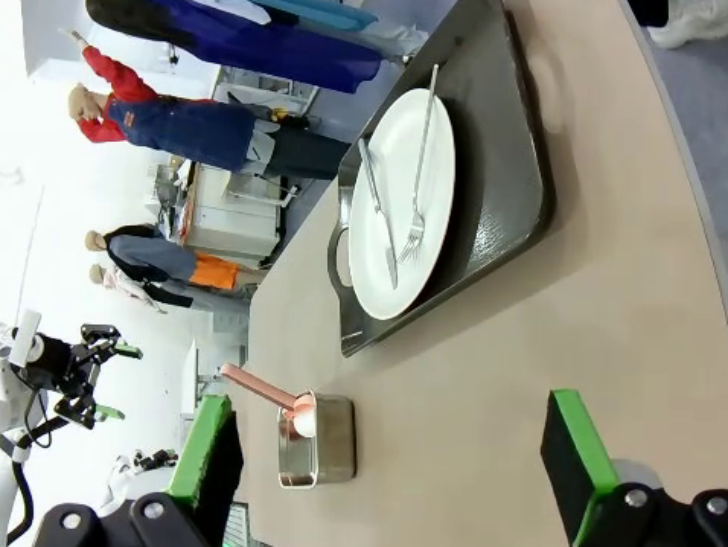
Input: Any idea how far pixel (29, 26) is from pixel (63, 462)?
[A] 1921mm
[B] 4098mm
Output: [B]
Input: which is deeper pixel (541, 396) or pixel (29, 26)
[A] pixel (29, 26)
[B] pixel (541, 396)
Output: [A]
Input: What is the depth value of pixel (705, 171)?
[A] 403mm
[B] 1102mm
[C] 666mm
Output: [B]
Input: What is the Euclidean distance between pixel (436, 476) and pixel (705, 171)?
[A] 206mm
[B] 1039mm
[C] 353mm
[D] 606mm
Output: [B]
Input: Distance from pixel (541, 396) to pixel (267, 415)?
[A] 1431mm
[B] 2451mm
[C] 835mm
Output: [C]
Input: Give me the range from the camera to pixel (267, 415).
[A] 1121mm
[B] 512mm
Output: [A]
